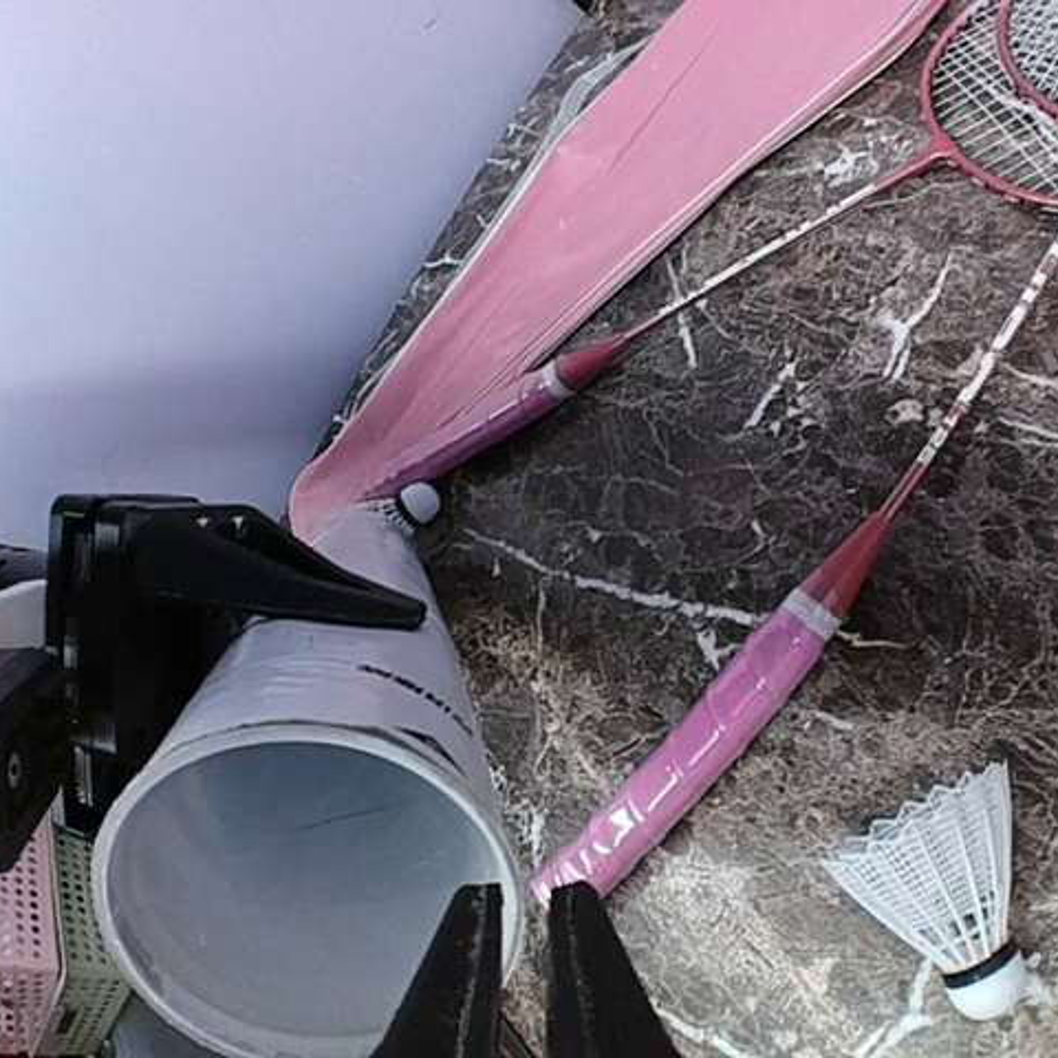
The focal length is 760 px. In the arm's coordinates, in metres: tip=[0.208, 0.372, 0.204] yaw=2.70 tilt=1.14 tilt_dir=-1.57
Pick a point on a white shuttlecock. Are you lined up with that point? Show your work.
White shuttlecock: at (931, 869)
Spot straight below the gripper: (868, 891)
Error right in the picture ~ 0.021 m
Error up in the picture ~ 0.003 m
Picture right, in the arm's axes = (cos(yaw), sin(yaw)) = (cos(2.70), sin(2.70)) = (-0.904, 0.427)
Picture up, in the arm's axes = (-sin(yaw), cos(yaw)) = (-0.427, -0.904)
Move = error right * picture right + error up * picture up = 0.021 * (-0.904, 0.427) + 0.003 * (-0.427, -0.904) = (-0.020, 0.006) m
New position = tip + move = (0.208, 0.372) + (-0.020, 0.006) = (0.188, 0.378) m
Length of the move = sqrt((-0.020)**2 + 0.006**2) = 0.021 m
Lined up (within 0.02 m)? 0.021 >= 0.02, so no
